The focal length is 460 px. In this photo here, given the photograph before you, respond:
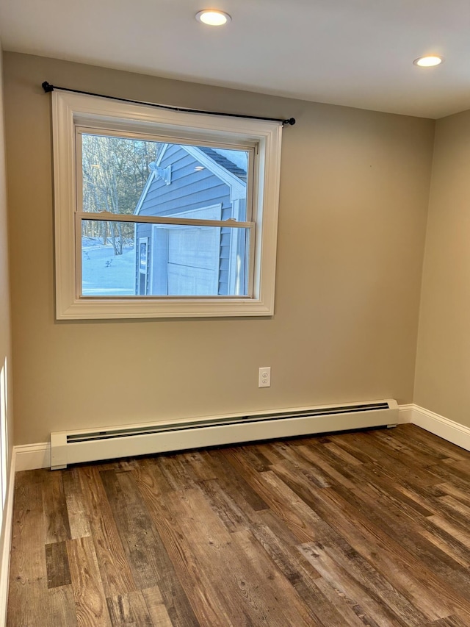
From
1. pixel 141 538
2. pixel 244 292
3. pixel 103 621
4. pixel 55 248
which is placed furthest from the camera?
pixel 244 292

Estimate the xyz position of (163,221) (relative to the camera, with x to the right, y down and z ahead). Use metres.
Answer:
(-0.44, -0.57, 2.87)

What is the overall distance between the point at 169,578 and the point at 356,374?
6.83ft

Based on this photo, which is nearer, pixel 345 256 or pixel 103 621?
pixel 103 621

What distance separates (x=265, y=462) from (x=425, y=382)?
1491 millimetres

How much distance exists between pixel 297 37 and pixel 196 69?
66 centimetres

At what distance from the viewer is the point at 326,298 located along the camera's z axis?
327cm

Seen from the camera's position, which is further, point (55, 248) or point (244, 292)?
point (244, 292)

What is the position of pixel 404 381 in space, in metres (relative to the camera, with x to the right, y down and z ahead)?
(1.32, 0.53, 3.61)

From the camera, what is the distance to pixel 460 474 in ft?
9.17

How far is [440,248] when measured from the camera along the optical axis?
337 cm

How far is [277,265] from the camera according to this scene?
310 centimetres

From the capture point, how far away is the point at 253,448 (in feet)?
10.1

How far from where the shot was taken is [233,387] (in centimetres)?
312

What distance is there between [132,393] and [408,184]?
2.43 meters

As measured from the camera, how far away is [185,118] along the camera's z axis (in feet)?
9.05

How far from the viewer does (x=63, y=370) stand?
2707mm

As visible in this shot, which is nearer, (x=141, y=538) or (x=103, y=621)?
(x=103, y=621)

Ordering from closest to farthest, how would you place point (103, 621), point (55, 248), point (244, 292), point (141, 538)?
point (103, 621) < point (141, 538) < point (55, 248) < point (244, 292)

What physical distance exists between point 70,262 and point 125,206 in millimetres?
482

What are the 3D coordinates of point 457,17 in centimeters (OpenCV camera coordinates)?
(90, -120, 188)

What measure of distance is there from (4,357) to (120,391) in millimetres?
983

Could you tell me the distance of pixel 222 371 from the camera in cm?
308
